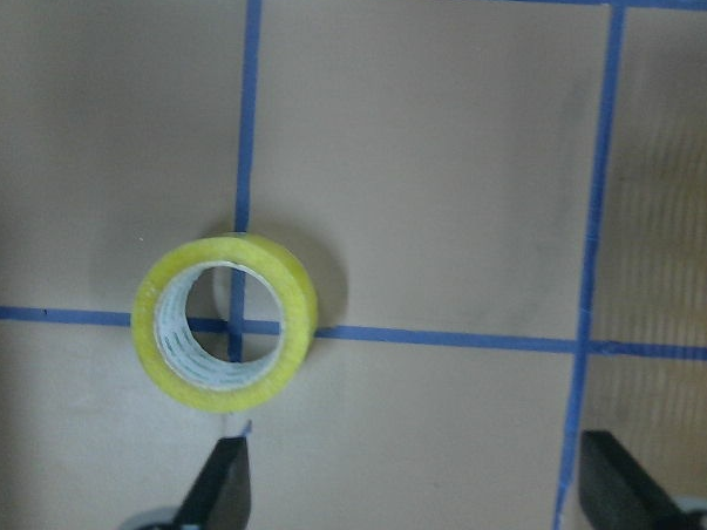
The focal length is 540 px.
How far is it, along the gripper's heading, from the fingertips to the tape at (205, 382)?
~7.0 inches
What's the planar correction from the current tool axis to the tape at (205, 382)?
left 4.6 inches; down 1.8 inches
